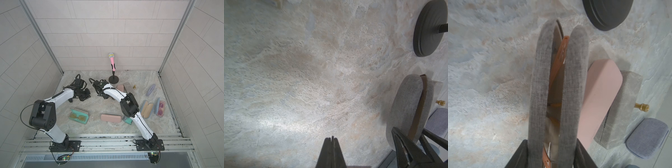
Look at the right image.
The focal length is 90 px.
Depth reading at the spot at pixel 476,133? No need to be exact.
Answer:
~105 mm.
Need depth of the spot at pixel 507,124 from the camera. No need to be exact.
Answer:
~123 mm.
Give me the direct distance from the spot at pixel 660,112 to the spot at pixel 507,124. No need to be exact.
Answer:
~598 mm.
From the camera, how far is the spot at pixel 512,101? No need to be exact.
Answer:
~122 mm.
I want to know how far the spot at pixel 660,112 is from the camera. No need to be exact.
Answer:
~447 mm.
